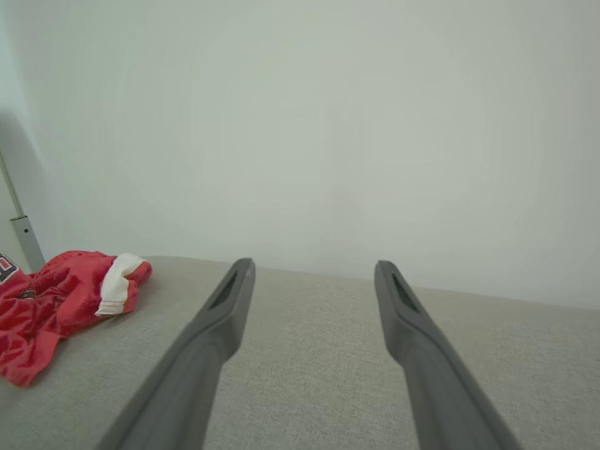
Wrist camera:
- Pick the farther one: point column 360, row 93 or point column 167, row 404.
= point column 360, row 93
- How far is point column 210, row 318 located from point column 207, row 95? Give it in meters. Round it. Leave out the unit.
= 0.70
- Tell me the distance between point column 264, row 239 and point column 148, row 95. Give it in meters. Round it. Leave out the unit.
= 0.43
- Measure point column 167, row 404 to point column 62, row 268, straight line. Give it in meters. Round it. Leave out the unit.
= 0.42
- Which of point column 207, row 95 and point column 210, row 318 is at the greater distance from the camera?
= point column 207, row 95
